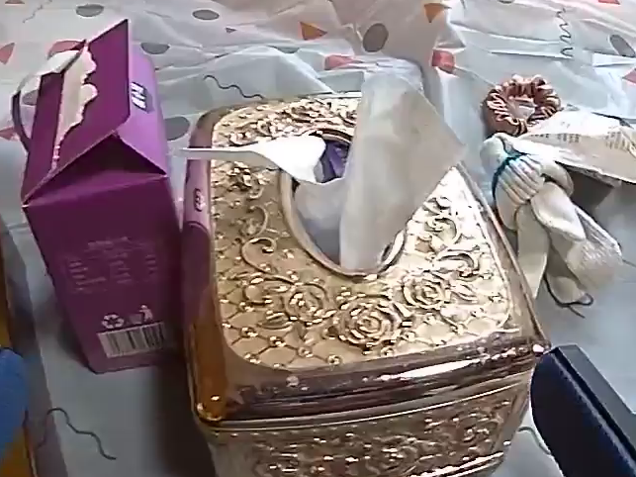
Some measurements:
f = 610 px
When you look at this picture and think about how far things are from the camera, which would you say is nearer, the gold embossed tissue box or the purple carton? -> The gold embossed tissue box
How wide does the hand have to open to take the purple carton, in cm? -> 6 cm
